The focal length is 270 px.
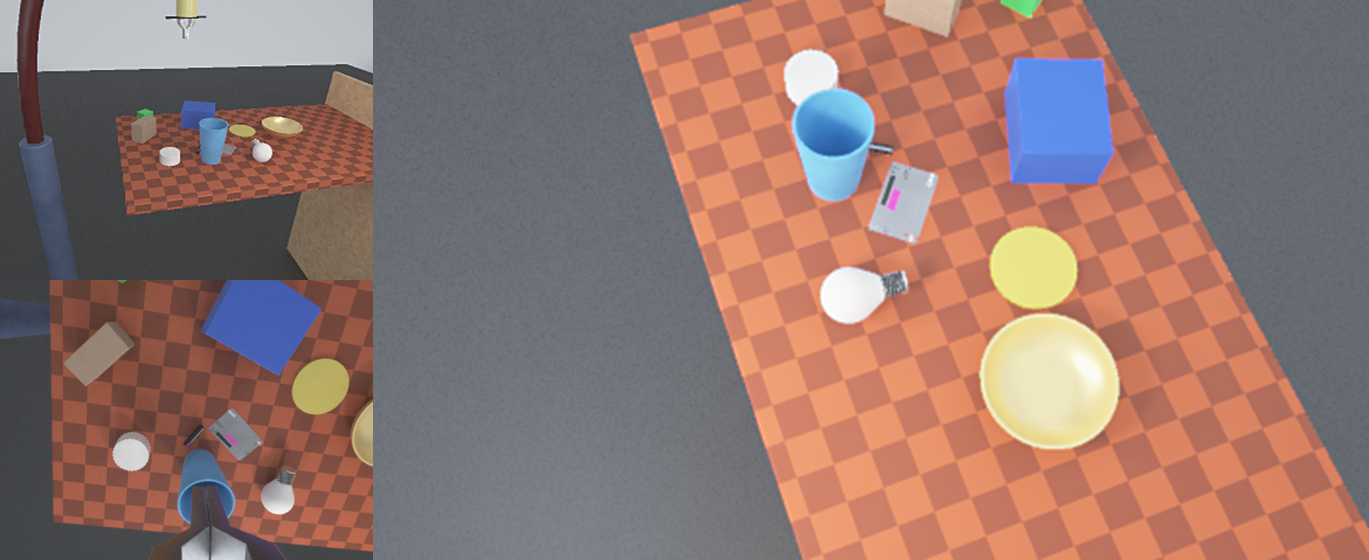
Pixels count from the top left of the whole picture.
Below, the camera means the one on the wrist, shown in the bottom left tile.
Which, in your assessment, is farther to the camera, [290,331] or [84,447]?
[84,447]

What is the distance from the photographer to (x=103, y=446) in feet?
1.519

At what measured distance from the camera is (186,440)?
1.499 ft

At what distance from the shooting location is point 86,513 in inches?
20.05

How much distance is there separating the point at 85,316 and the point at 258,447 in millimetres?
346

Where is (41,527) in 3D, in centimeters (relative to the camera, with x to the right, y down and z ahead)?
(-85.8, 64.0, 161.1)

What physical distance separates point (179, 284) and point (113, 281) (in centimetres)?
9.2

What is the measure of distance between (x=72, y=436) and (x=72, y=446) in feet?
0.063

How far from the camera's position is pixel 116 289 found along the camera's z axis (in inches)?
15.03

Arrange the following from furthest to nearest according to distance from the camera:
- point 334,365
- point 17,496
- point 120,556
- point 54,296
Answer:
point 120,556 > point 17,496 > point 334,365 > point 54,296

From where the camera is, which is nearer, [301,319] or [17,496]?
[301,319]

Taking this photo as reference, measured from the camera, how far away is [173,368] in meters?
0.423

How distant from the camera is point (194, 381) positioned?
0.431 m

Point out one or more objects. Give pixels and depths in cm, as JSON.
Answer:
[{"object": "card", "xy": [235, 434], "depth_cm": 46.4}, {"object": "box", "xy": [261, 320], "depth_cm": 33.7}, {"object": "coaster", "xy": [320, 386], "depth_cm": 43.8}, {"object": "cup", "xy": [202, 471], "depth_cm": 38.4}, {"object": "bulb", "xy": [280, 492], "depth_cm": 45.6}, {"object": "cap", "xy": [132, 451], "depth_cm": 43.7}]

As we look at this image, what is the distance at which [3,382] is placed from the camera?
1.311 meters

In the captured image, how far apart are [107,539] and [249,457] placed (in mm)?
1477

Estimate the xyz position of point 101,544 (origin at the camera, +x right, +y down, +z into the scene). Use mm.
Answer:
(-523, 762, 1670)

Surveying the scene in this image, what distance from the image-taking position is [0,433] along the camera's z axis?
139.9cm
